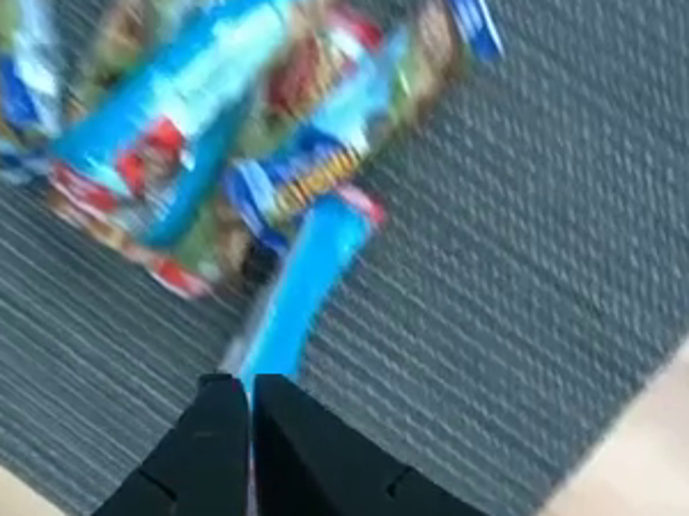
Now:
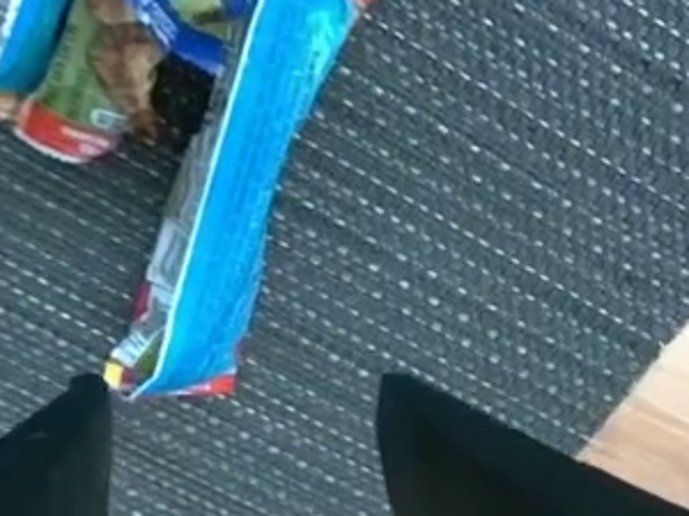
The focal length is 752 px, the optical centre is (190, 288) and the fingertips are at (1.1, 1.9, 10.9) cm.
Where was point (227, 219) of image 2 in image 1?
[277, 341]
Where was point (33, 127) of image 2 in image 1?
[164, 272]
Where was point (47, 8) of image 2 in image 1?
[186, 204]
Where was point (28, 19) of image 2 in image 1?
[175, 210]
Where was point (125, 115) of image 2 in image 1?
[222, 271]
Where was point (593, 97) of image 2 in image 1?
[522, 299]
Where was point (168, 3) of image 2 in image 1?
[261, 214]
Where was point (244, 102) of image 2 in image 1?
[294, 270]
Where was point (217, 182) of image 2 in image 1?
[274, 317]
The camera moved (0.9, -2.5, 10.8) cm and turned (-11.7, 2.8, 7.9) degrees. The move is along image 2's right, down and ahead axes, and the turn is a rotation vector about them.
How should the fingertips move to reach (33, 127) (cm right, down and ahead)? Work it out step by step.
In image 1: (164, 272)
Lens distortion: small
Corrected for the turn = (164, 272) rotated by (11.7, -2.8, -7.9) degrees = (113, 122)
Parallax in x = 113 − 33 = 80 px
Pixels from centre = 113 − 190 = -77 px
Depth = (focal length × move right − pixels from centre × move ahead) ÷ parallax = (752 × 0.9 − (-77) × 10.8) ÷ 80 = (676.8 − (-831.6)) ÷ 80 = 1508.4 ÷ 80 = 18.9 cm
Right of the camera = (x − centre x) × depth ÷ focal length = (33 − 190) × 18.9 ÷ 752 = -3.9 cm
Down from the camera = (y − centre y) × depth ÷ focal length = (127 − 288) × 18.9 ÷ 752 = -4.0 cm
Offset = (right, down, depth) − fingertips = (-3.9, -4.0, 18.9) − (1.1, 1.9, 10.9) = (-5.0, -5.9, 8.0) cm
Between the fingers? no
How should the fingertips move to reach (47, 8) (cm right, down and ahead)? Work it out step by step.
In image 1: (186, 204)
Lens distortion: small
Corrected for the turn = (186, 204) rotated by (11.7, -2.8, -7.9) degrees = (125, 47)
Parallax in x = 125 − 47 = 78 px
Pixels from centre = 125 − 190 = -65 px
Depth = (focal length × move right − pixels from centre × move ahead) ÷ parallax = (752 × 0.9 − (-65) × 10.8) ÷ 78 = (676.8 − (-702)) ÷ 78 = 1378.8 ÷ 78 = 17.7 cm
Right of the camera = (x − centre x) × depth ÷ focal length = (47 − 190) × 17.7 ÷ 752 = -3.4 cm
Down from the camera = (y − centre y) × depth ÷ focal length = (8 − 288) × 17.7 ÷ 752 = -6.6 cm
Offset = (right, down, depth) − fingertips = (-3.4, -6.6, 17.7) − (1.1, 1.9, 10.9) = (-4.5, -8.5, 6.8) cm
Between the fingers? no
